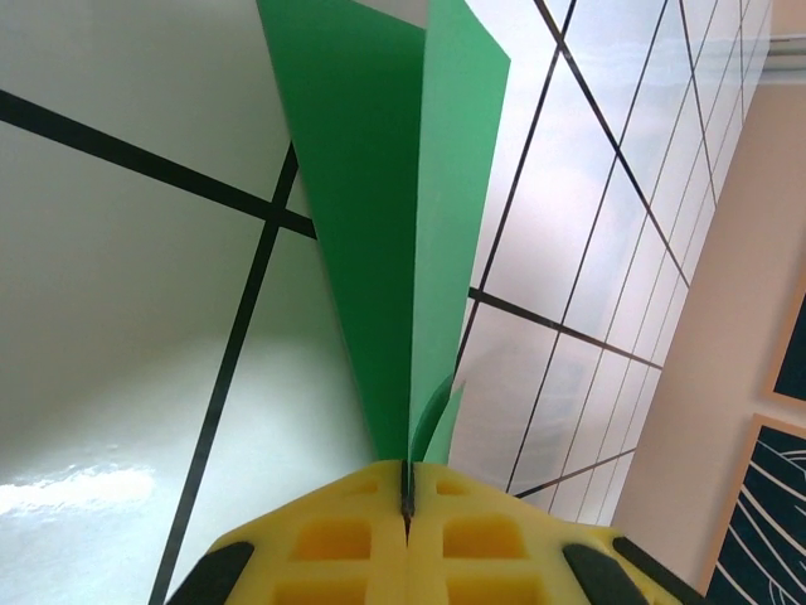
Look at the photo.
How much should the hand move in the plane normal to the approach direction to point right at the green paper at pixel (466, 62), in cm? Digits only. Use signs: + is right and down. (1.7, -7.2)
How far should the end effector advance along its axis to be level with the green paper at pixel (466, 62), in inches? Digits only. 3.4
